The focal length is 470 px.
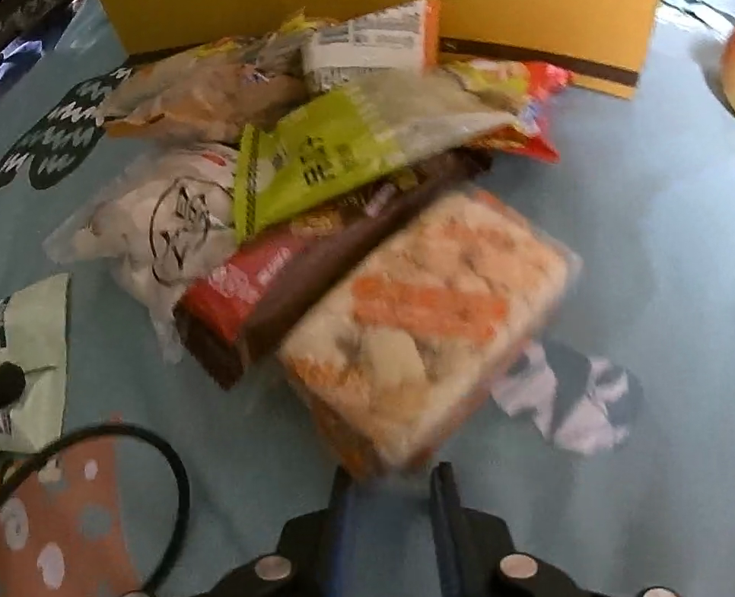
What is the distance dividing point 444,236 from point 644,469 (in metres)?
0.088

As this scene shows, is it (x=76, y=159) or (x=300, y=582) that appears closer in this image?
(x=300, y=582)

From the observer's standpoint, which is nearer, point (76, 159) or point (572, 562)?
point (572, 562)

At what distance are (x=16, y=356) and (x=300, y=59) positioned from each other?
0.587 ft

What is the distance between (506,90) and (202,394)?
15.5 centimetres

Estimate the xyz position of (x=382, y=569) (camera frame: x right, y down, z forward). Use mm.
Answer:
(3, 72, 110)

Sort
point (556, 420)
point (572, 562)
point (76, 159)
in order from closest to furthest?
point (572, 562) < point (556, 420) < point (76, 159)

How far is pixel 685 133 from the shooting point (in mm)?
175

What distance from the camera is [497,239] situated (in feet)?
0.409

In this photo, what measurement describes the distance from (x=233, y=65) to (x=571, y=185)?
15.5 centimetres

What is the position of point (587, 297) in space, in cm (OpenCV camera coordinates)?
(7.1, -0.2, 14.1)

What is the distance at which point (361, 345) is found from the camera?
0.112 metres

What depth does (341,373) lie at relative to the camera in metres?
0.109

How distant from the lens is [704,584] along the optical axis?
8.7cm

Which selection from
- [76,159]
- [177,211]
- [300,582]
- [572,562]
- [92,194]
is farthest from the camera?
[76,159]

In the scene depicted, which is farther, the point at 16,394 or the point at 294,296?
the point at 16,394

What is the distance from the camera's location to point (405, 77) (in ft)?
0.535

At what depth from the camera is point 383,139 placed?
0.135 metres

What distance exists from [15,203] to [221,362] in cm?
24.6

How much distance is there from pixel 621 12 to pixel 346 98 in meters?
0.127

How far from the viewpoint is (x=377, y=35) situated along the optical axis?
178mm

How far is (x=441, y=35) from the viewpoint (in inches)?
7.99

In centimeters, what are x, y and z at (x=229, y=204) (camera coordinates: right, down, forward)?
(-4.5, -3.2, 14.7)
